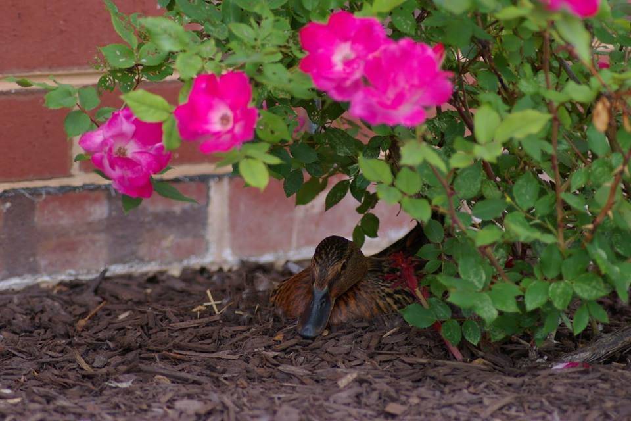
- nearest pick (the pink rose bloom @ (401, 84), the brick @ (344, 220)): The pink rose bloom
